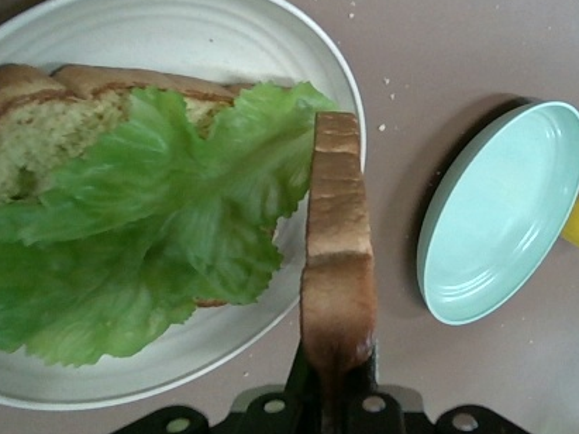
Input: Based on the image, is the bread slice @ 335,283 less than 3 cm across? (yes/no)
Output: yes
Input: Which side is the bread slice on compared to the blue plate @ 502,200 in the image, right or left?
Output: left
Input: Okay, so there's the blue plate @ 502,200. Is the bread slice farther from the camera than that, or closer?
Output: closer
